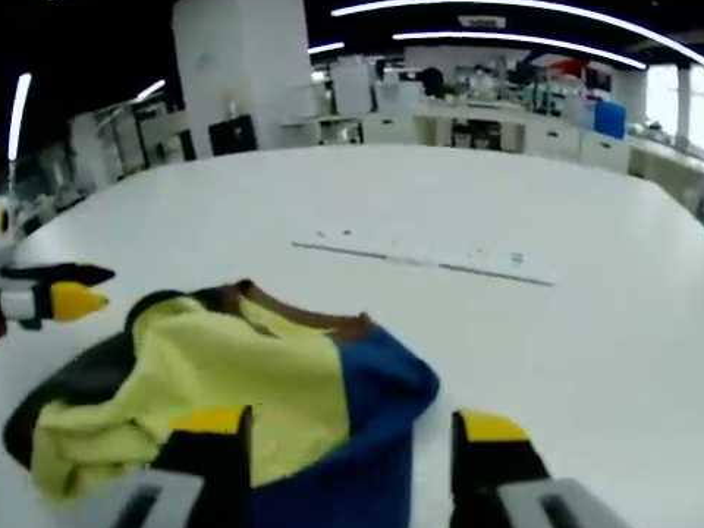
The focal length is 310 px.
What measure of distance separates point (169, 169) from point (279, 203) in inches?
38.94

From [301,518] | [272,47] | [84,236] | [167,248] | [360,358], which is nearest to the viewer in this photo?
[301,518]

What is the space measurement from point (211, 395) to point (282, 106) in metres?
2.99

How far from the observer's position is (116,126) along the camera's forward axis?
388.2 cm

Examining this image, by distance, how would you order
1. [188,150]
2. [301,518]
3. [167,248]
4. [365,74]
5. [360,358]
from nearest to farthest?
1. [301,518]
2. [360,358]
3. [167,248]
4. [365,74]
5. [188,150]

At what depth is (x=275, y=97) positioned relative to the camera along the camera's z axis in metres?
2.54

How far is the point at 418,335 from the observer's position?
228 millimetres

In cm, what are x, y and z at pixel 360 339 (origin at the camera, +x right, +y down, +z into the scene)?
(0.6, 5.3, 21.0)

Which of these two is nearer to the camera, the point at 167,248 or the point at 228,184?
the point at 167,248

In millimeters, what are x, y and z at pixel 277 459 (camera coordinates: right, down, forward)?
(-39, 106, 139)

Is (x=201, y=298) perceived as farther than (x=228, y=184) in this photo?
No

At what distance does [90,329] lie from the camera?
25.7cm

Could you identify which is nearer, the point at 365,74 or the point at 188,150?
the point at 365,74

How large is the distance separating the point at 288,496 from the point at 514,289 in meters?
0.24

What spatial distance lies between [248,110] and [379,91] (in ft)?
3.95

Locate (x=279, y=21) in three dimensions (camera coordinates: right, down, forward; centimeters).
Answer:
(-72.3, -248.0, 235.2)

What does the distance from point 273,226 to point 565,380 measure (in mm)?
394

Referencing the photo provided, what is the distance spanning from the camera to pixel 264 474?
0.13 m

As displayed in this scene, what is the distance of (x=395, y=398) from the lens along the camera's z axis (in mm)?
163

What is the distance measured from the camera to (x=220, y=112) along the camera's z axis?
2536mm

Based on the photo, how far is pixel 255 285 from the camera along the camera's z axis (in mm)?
292

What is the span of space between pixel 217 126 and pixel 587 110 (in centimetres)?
293.5

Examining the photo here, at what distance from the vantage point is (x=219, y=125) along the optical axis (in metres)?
2.35
